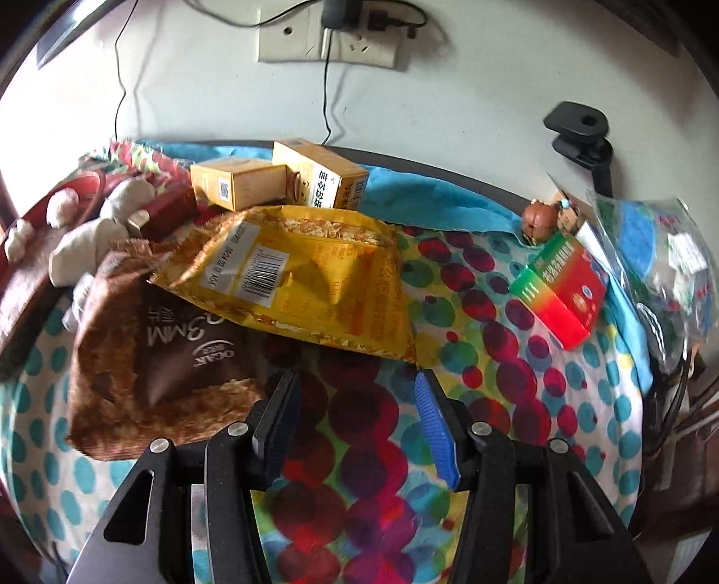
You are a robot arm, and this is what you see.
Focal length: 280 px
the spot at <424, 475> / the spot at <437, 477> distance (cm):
0.8
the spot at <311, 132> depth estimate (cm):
31.0
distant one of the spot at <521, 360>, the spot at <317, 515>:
spot at <521, 360>
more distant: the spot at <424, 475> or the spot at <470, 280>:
spot at <470, 280>
